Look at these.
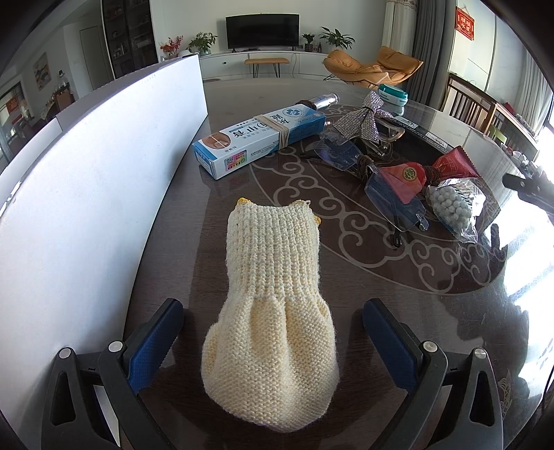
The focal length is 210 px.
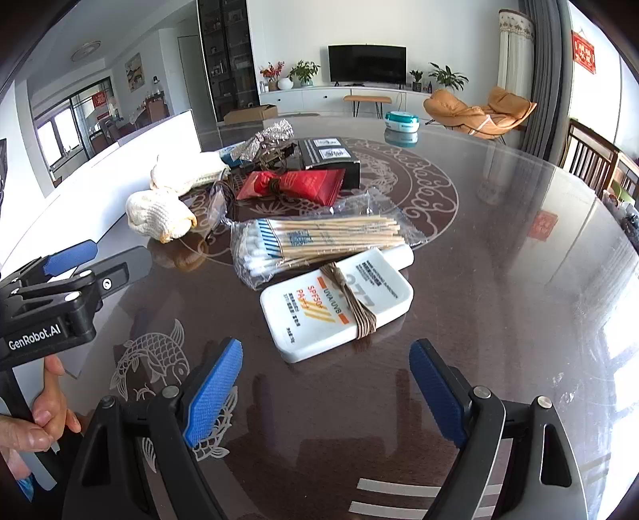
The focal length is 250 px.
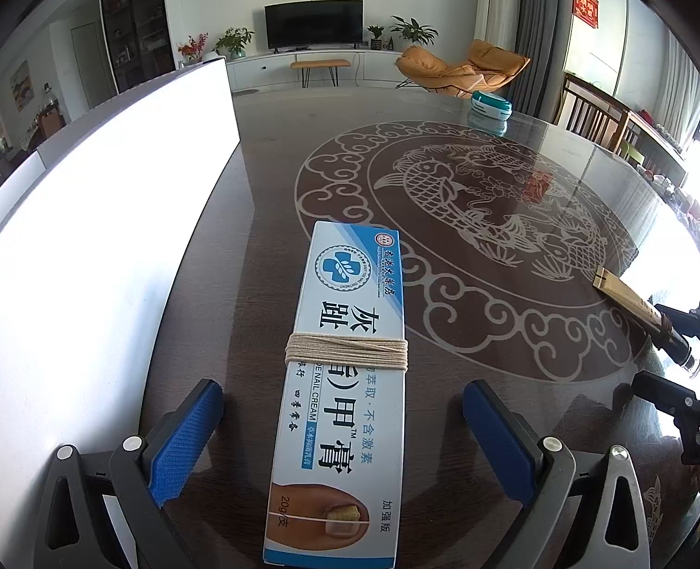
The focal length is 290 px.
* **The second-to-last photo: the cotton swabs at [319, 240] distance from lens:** 17.5 centimeters
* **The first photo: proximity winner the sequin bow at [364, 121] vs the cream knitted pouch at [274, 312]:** The cream knitted pouch
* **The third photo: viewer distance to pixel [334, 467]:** 6.1 centimeters
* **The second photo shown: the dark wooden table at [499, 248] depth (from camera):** 18.6 centimeters
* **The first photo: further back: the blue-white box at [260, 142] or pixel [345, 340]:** The blue-white box at [260, 142]
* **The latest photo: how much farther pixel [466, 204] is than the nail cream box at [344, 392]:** 11.2 centimeters
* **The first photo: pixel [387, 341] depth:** 7.7 centimeters
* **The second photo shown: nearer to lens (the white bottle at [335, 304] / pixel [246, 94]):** The white bottle at [335, 304]
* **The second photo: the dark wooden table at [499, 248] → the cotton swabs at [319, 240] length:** 16.8 centimeters
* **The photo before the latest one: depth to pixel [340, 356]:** 13.6 centimeters
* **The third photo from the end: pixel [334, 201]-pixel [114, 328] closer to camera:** Pixel [114, 328]
